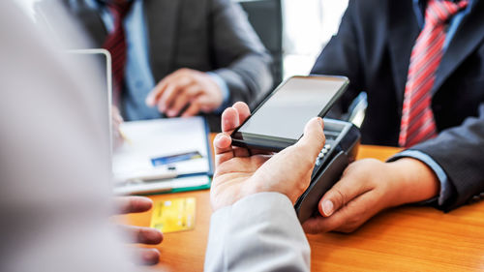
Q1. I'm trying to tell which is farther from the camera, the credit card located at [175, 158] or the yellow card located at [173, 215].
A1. credit card

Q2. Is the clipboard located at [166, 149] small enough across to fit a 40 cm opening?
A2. Yep

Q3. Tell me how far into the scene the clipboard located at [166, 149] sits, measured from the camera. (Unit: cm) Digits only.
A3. 93.4

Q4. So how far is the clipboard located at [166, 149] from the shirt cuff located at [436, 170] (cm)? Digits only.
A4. 48.0

